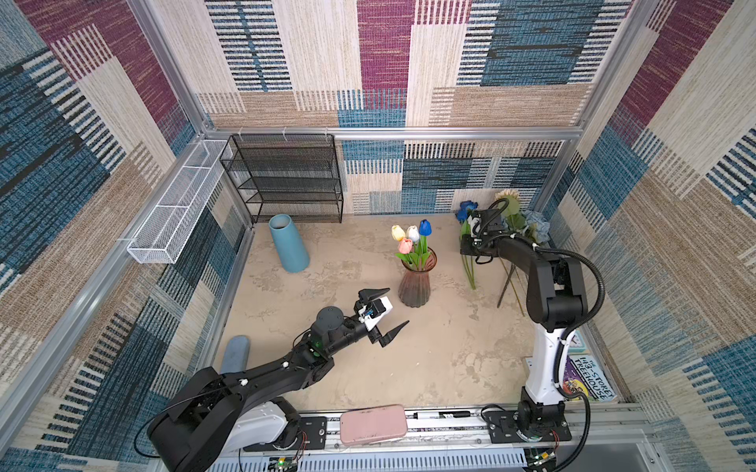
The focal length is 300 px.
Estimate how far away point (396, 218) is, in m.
1.258
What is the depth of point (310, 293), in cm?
100.8
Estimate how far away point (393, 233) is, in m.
0.772
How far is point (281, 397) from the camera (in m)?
0.686
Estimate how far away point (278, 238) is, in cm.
94.5
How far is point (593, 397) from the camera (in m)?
0.774
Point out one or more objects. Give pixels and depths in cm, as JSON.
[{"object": "teal ceramic vase", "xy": [294, 257], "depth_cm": 100.6}, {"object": "red glass vase", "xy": [414, 288], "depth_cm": 102.0}, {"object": "pink artificial tulip", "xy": [405, 246], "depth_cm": 74.2}, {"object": "yellow artificial tulip", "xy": [396, 231], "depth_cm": 76.9}, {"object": "pink pencil case", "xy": [367, 425], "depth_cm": 74.4}, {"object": "black wire shelf rack", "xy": [296, 177], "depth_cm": 113.0}]
